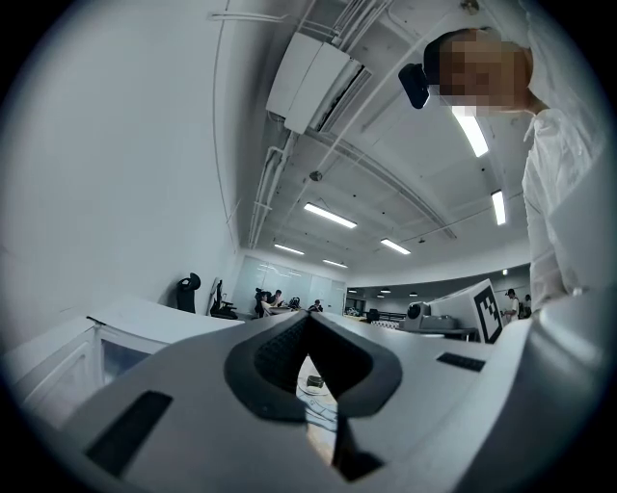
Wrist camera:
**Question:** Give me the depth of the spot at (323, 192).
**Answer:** 335.2cm

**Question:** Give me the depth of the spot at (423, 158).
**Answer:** 183.4cm

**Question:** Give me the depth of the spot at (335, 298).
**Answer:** 514.9cm

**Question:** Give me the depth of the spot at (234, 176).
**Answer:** 187.5cm

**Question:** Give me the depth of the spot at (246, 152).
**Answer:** 184.8cm

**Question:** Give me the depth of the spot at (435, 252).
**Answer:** 401.4cm

